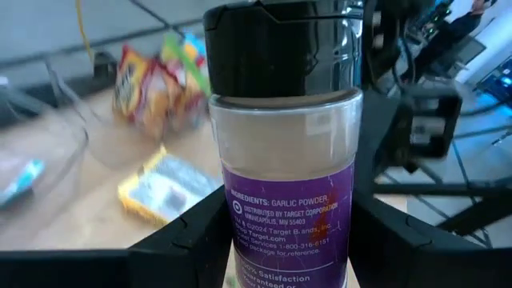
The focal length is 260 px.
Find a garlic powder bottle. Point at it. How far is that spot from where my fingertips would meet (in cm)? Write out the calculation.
Where the fingertips would meet: pixel (282, 192), depth ≈ 11.0 cm
Garlic powder bottle: pixel (285, 152), depth ≈ 6.5 cm
Ahead = object depth − fingertip depth = 6.5 − 11.0 = -4.5 cm
Right of the fingertips ≈ -0.3 cm
Down from the fingertips ≈ -1.8 cm
Distance = √(ahead² + right² + down²) = √((-4.5)² + (-0.3)² + (-1.8)²) = 4.9 cm
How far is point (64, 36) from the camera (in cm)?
181.9
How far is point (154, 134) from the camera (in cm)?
46.6
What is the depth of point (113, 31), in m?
2.102
